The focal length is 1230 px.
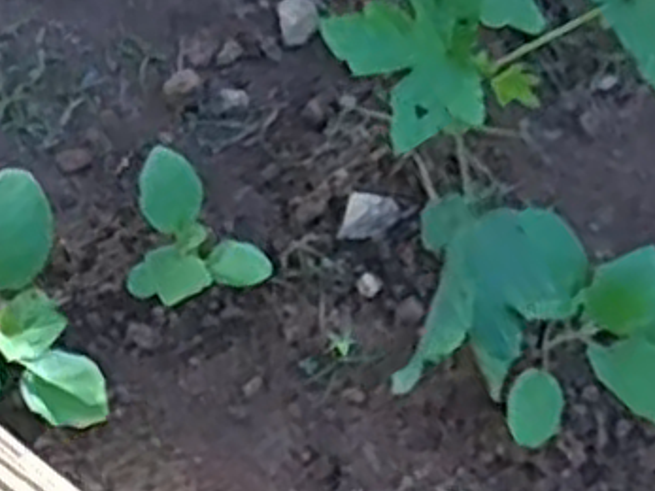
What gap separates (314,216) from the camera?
4.230 ft

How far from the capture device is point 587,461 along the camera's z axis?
1.206 metres

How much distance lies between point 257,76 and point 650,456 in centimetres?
55.2

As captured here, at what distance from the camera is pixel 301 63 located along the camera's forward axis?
1381mm

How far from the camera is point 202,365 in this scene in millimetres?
1241

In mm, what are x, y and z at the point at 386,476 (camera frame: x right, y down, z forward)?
(53, 222, 1211)

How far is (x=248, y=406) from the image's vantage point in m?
1.241

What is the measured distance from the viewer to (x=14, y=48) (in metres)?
1.314

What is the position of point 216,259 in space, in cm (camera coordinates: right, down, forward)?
(-10.9, 1.4, 119.8)

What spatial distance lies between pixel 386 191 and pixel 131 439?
356mm

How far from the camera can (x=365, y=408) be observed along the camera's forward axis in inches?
48.59

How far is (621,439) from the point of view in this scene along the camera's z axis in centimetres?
121.3

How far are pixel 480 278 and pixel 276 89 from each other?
51.4 centimetres

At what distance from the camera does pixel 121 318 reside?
123.4 centimetres

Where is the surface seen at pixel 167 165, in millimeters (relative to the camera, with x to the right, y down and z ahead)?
(-157, -79, 1193)
